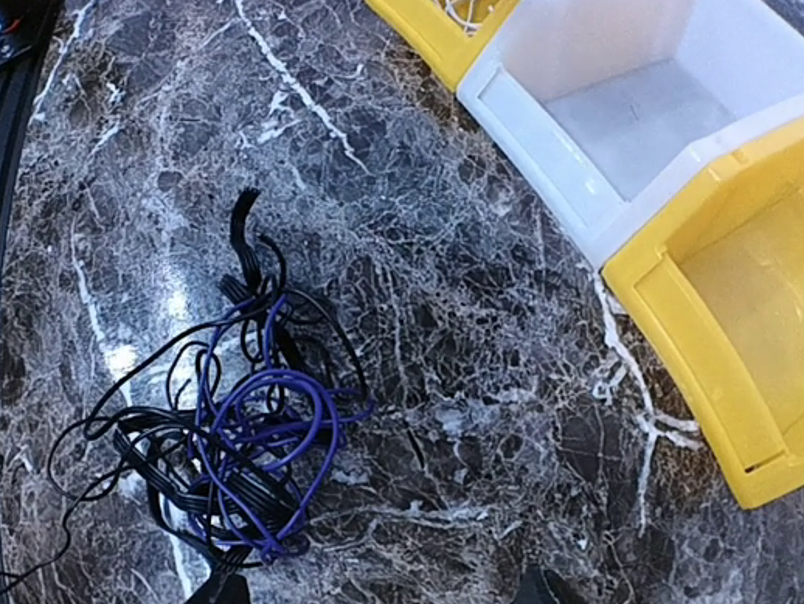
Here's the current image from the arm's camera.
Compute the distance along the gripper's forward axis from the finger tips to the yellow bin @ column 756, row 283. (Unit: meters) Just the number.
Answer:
0.153
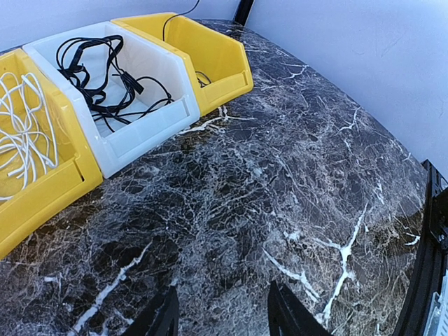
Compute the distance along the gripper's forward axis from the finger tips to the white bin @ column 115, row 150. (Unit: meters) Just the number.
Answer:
0.106
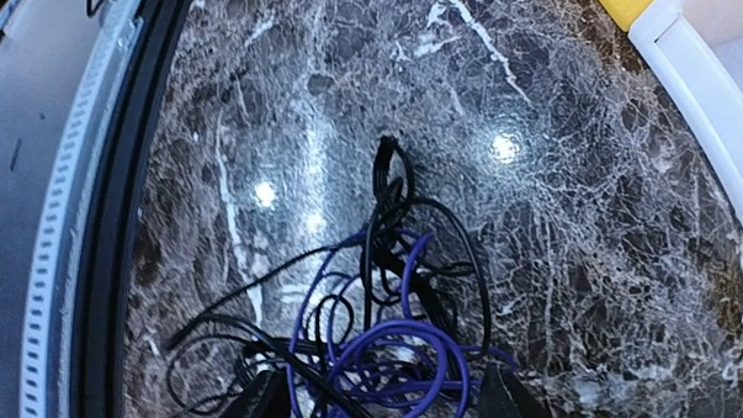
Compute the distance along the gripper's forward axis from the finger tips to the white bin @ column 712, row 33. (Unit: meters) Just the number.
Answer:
0.125
